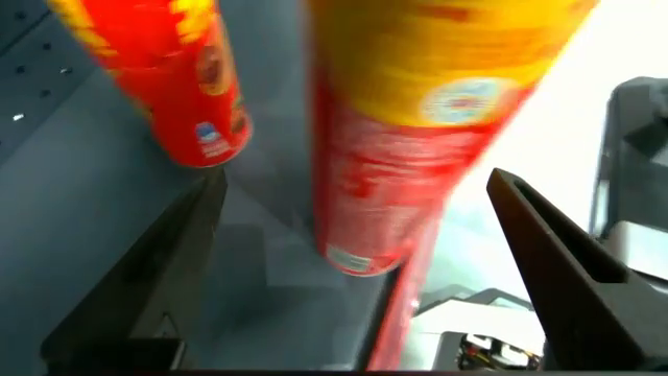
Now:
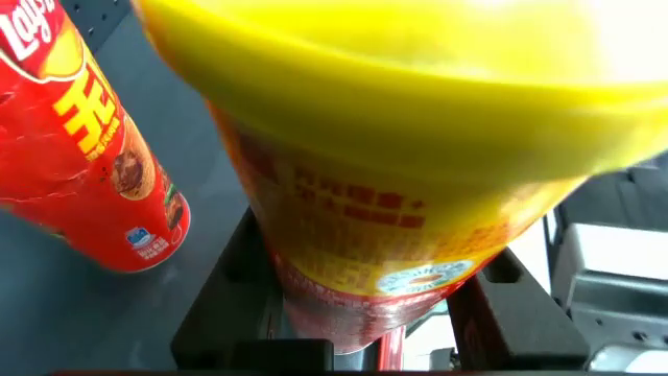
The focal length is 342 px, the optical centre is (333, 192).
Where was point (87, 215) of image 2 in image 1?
[171, 97]
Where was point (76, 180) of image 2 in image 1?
[170, 59]
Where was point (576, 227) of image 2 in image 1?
[626, 224]
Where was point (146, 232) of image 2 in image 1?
[213, 129]
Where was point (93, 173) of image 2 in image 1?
[183, 57]
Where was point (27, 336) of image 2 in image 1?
[107, 200]
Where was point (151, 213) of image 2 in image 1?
[220, 112]
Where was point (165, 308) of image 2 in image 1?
hidden
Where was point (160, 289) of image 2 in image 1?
hidden
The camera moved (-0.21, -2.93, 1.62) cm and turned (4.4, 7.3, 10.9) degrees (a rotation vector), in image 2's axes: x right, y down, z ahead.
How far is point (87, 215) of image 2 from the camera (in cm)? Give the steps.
Match in image 1: (171, 97)
Lens distortion: small
Corrected for the turn = (171, 97) rotated by (-4.4, -7.3, -10.9) degrees = (103, 157)
Shift in y = 157 - 215 = -58 px
Pixels from centre = 157 - 192 = -35 px
Depth = (focal length * move down - pixels from centre * move ahead) / shift = (342 * (-2.93) - (-35) * 1.62) / (-58) = (-1002.06 - (-56.7)) / (-58) = -945.36 / (-58) = 16.3 cm
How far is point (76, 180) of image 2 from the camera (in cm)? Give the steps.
Match in image 1: (170, 59)
Lens distortion: small
Corrected for the turn = (170, 59) rotated by (-4.4, -7.3, -10.9) degrees = (96, 118)
Shift in y = 118 - 180 = -62 px
Pixels from centre = 118 - 192 = -74 px
Depth = (focal length * move down - pixels from centre * move ahead) / shift = (342 * (-2.93) - (-74) * 1.62) / (-62) = (-1002.06 - (-119.88)) / (-62) = -882.18 / (-62) = 14.2 cm
